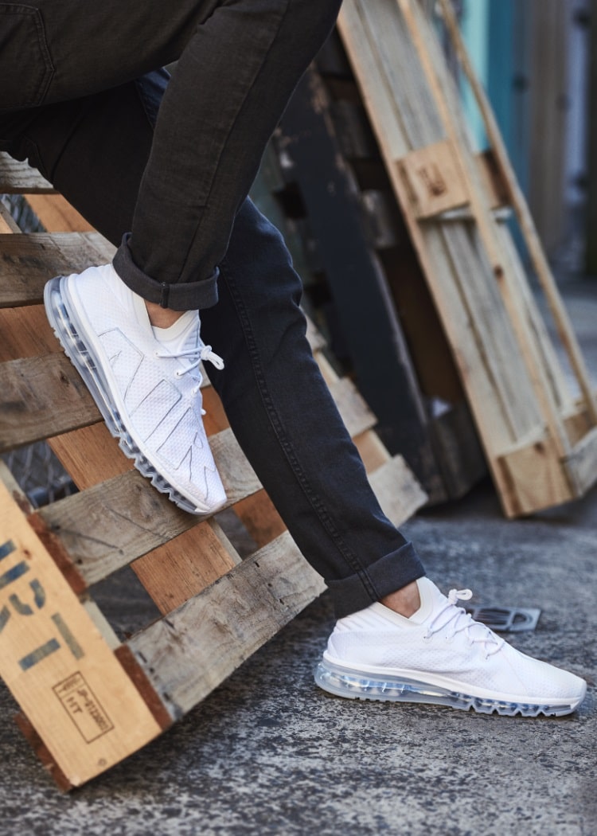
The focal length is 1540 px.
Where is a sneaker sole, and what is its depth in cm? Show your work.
Pixel: (428, 692)
Opposite edges: (315, 677), (571, 712)
Size in pixels = √((571 − 315)² + (712 − 677)²) = 258 px
Actual size ≈ 30.4 cm
Depth = focal length × actual size / size in pixels = 1540 × 30.4 / 258 = 181.5 cm
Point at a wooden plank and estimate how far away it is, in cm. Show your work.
Pixel: (142, 520)
Opposite edges: (60, 541), (259, 486)
Size in pixels = √((259 − 60)² + (541 − 486)²) = 206 px
Actual size ≈ 22.7 cm
Depth = focal length × actual size / size in pixels = 1540 × 22.7 / 206 = 169.7 cm
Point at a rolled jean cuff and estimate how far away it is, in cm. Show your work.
Pixel: (165, 288)
Opposite edges: (112, 263), (215, 303)
Size in pixels = √((215 − 112)² + (303 − 263)²) = 110 px
Actual size ≈ 12.0 cm
Depth = focal length × actual size / size in pixels = 1540 × 12.0 / 110 = 168.0 cm
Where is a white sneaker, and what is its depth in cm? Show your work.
Pixel: (441, 661)
Opposite edges: (330, 640), (583, 688)
Size in pixels = √((583 − 330)² + (688 − 640)²) = 258 px
Actual size ≈ 29.9 cm
Depth = focal length × actual size / size in pixels = 1540 × 29.9 / 258 = 178.5 cm
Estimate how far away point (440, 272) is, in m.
2.662
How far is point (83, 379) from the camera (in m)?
1.760
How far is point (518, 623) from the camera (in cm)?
212.1
